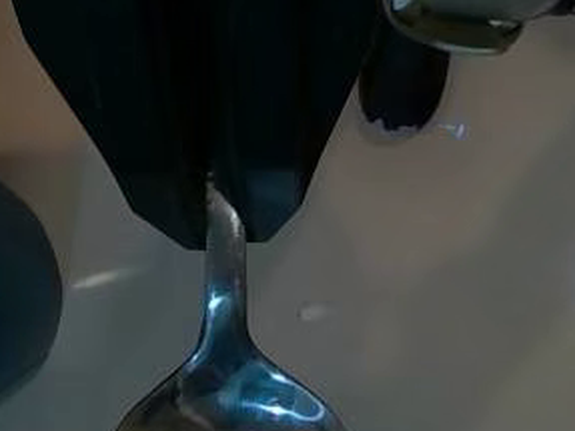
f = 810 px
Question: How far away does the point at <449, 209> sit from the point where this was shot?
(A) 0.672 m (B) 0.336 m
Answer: (A)

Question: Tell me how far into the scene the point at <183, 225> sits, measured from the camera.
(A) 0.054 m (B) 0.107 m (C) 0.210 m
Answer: (B)

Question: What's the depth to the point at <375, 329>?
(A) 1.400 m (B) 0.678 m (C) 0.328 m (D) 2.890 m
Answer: (B)

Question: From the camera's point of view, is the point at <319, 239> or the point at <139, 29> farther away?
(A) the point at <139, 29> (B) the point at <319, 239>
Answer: (B)

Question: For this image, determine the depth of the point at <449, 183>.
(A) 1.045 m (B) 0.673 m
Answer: (B)

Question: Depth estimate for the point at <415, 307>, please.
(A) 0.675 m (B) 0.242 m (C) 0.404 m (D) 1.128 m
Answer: (A)

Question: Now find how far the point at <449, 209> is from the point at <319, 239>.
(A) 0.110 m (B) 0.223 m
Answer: (A)

